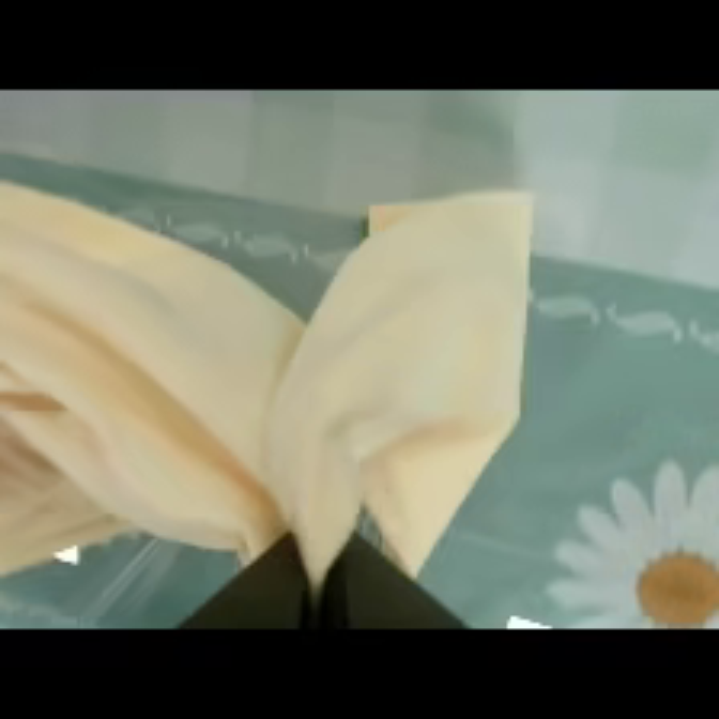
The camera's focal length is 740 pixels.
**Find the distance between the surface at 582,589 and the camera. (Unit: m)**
0.366

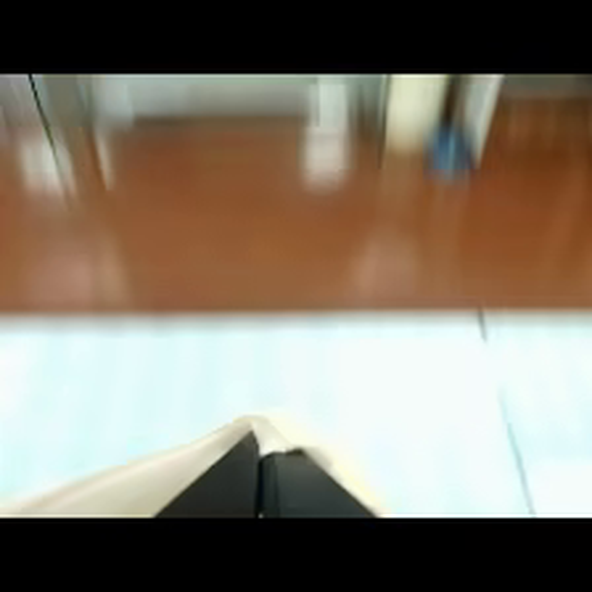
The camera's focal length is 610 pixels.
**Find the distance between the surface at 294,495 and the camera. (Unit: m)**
0.144

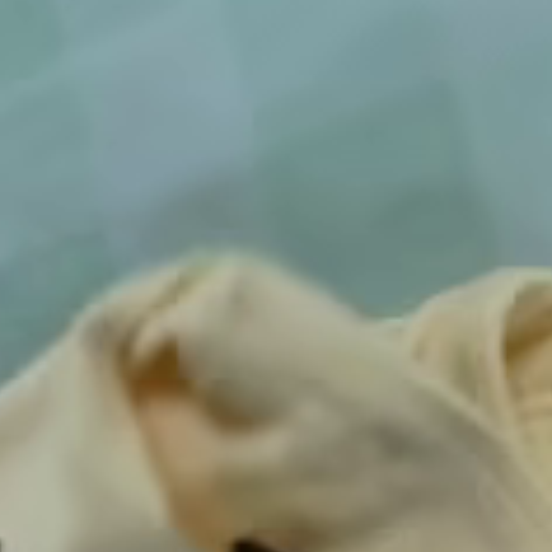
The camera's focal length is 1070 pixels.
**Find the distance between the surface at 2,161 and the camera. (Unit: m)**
0.247

